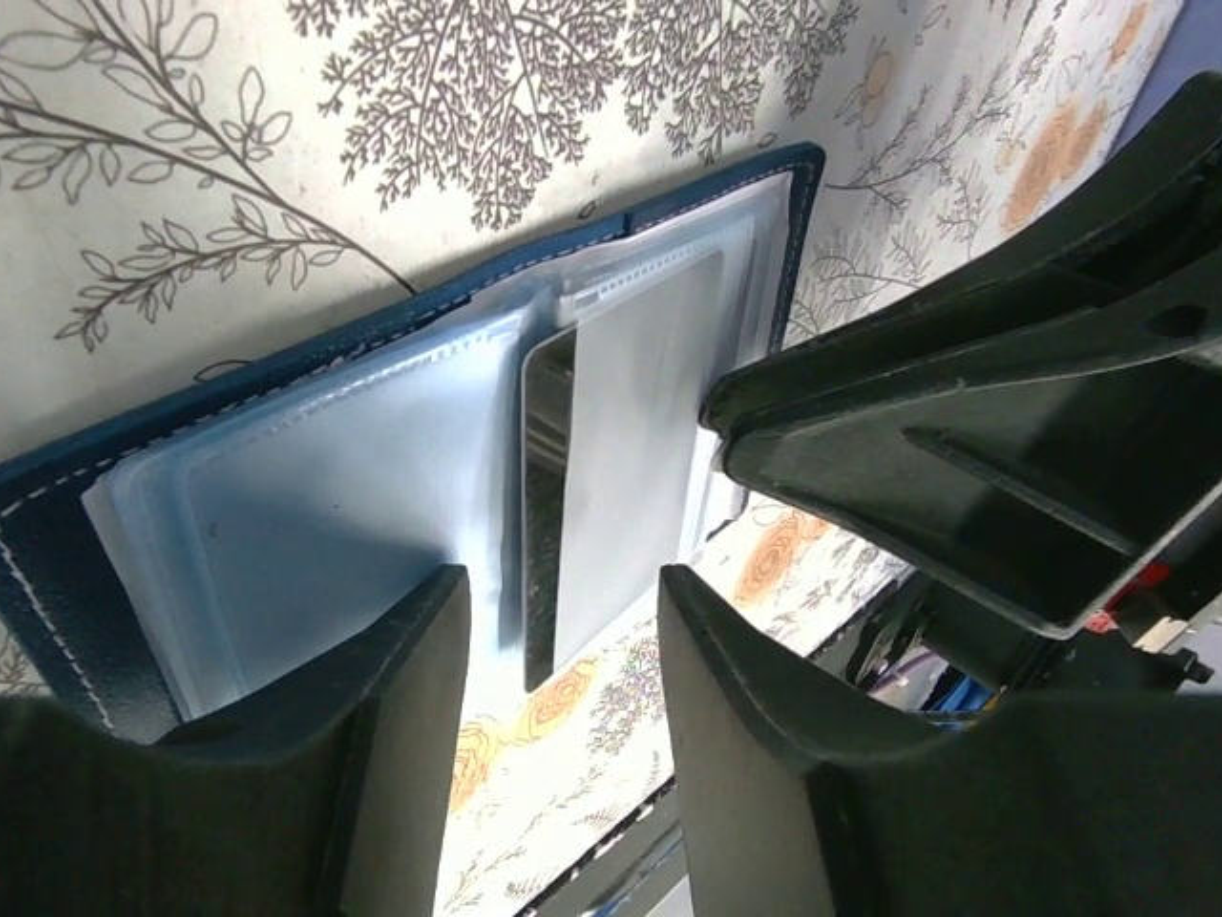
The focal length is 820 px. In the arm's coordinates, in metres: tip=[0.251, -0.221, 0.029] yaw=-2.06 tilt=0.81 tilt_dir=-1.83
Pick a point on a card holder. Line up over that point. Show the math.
Card holder: at (147, 629)
Spot straight below the gripper: (522, 539)
Gap right in the image ≈ -0.062 m
Gap up in the image ≈ 0.027 m (measured parallel to the ground, though from here the point appears below the landing spot)
Image right, in the arm's axes = (cos(yaw), sin(yaw)) = (cos(-2.06), sin(-2.06)) = (-0.470, -0.883)
Image up, in the arm's axes = (-sin(yaw), cos(yaw)) = (0.883, -0.470)
Move = gap right · image right + gap up · image up = -0.062 · (-0.470, -0.883) + 0.027 · (0.883, -0.470) = (0.053, 0.042) m
New position = tip + move = (0.251, -0.221) + (0.053, 0.042) = (0.304, -0.179) m
Length of the move = √(0.053² + 0.042²) = 0.068 m
Already lined up (within 0.02 m)? 0.068 ≥ 0.02, so no
